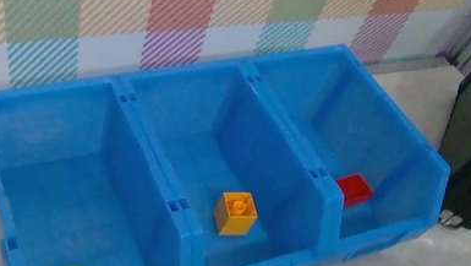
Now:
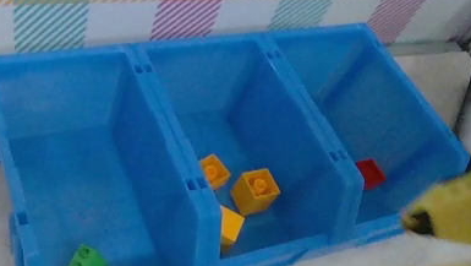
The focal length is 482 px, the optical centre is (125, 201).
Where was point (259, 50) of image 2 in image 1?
[241, 75]
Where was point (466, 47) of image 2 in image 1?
[454, 61]
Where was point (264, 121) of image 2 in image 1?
[249, 142]
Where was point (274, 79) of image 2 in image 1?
[255, 101]
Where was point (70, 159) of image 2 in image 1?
[63, 186]
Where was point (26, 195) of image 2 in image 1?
[21, 221]
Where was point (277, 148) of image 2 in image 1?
[262, 168]
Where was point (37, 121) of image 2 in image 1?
[31, 151]
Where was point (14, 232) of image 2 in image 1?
[4, 256]
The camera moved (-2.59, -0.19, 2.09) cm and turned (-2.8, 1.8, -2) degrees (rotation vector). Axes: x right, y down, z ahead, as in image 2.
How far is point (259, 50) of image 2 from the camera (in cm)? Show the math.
Same point in image 1: (241, 75)
Lens distortion: small
With the camera's turn undone = (241, 75) rotated by (2.8, -1.8, 2) degrees = (231, 54)
Disparity in x = 231 - 259 = -28 px
Pixels from centre = 231 - 125 = 106 px
Depth = (focal length · move right - pixels from centre · move ahead) / disparity = (482 · (-2.59) - 106 · 2.09) / (-28) = (-1248.38 - 221.54) / (-28) = -1469.92 / (-28) = 52.5 cm
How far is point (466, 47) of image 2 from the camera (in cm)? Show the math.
Same point in image 1: (454, 61)
Lens distortion: too large to triangulate
Depth by eye ≈ 82.5 cm
